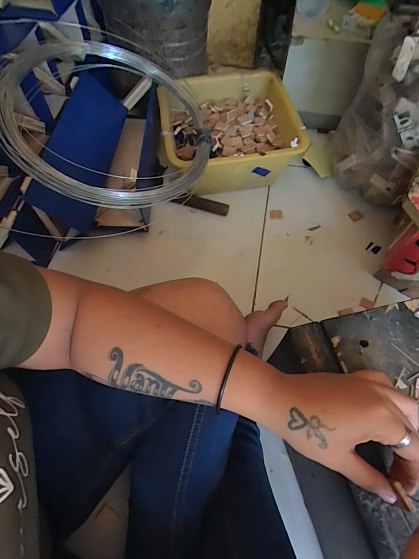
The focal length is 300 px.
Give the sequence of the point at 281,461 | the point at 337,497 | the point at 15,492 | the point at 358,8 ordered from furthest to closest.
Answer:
the point at 358,8, the point at 281,461, the point at 337,497, the point at 15,492

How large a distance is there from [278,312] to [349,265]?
22.2 cm

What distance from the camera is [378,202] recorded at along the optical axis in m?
0.61

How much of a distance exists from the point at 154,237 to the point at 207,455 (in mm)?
413

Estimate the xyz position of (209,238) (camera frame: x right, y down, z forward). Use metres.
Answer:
(-0.001, -0.084, 0.625)

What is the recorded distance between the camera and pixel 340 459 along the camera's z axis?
9.01 inches

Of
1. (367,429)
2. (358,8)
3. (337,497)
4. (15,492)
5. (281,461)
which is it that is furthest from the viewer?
(358,8)

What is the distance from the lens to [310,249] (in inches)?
23.65

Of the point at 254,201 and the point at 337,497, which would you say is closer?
the point at 337,497

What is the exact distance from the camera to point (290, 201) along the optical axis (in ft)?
2.15

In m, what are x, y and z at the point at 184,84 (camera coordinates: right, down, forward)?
(-0.055, -0.420, 0.643)

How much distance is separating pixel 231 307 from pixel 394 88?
441mm

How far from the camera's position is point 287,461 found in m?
0.44

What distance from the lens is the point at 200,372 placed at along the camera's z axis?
0.25 m

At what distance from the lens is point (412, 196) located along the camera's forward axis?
0.43 m

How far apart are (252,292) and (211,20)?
77.6 centimetres

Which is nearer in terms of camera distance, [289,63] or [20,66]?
[20,66]

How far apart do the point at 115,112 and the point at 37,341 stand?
590 millimetres

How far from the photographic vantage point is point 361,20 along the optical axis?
59.1cm

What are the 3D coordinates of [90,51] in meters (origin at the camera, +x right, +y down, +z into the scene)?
(-0.209, -0.399, 0.519)

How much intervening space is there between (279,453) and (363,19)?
803mm

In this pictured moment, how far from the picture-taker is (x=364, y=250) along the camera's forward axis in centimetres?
60.4

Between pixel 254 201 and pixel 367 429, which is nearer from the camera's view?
pixel 367 429
